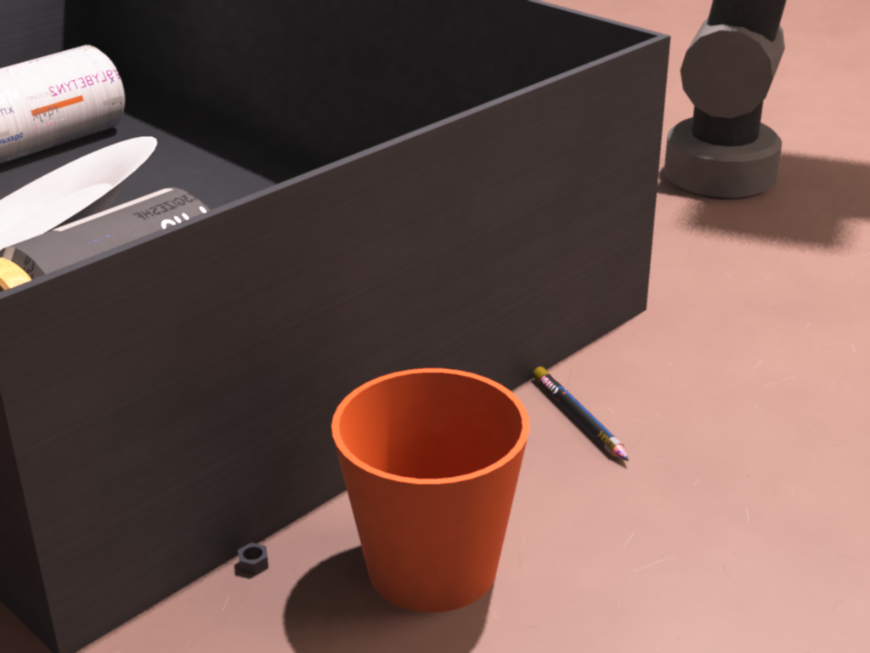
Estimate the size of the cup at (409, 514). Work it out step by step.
Real span ~ 10.4 cm
Edge pixels: (390, 601), (443, 369)
Apparent span = sqrt((443 - 390)**2 + (601 - 369)**2) = 238 px
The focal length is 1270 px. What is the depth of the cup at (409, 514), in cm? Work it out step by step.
Depth = focal length * real span / apparent span = 1270 * 10.4 / 238 = 55.5 cm
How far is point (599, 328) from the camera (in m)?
0.735
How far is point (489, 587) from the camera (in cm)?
55.9
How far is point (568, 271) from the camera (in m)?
0.691
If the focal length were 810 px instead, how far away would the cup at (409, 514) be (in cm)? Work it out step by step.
Depth = focal length * real span / apparent span = 810 * 10.4 / 238 = 35.4 cm
